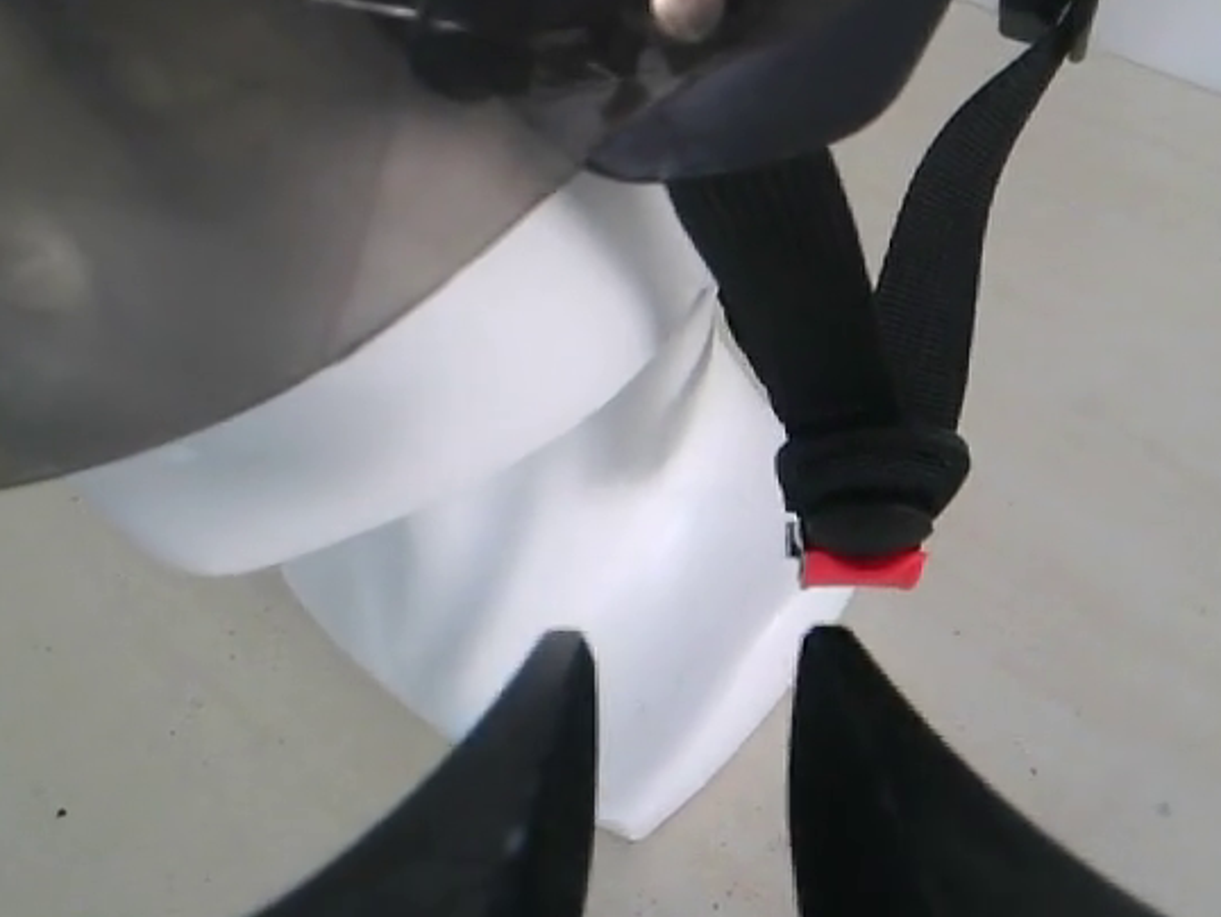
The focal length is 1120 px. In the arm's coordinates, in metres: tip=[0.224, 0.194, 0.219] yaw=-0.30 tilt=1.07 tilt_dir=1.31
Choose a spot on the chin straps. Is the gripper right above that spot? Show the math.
Chin straps: at (822, 298)
Spot straight below the gripper: below the image
Error right in the image ~ 0.018 m
Error up in the image ~ 0.064 m
Image right, in the arm's axes = (cos(yaw), sin(yaw)) = (cos(-0.30), sin(-0.30)) = (0.955, -0.296)
Image up, in the arm's axes = (-sin(yaw), cos(yaw)) = (0.296, 0.955)
Move = error right * image right + error up * image up = 0.018 * (0.955, -0.296) + 0.064 * (0.296, 0.955) = (0.036, 0.056) m
Target = tip + move = (0.224, 0.194) + (0.036, 0.056) = (0.260, 0.250) m
Length of the move = sqrt(0.036**2 + 0.056**2) = 0.067 m
Lined up (within 0.02 m)? 0.067 >= 0.02, so no
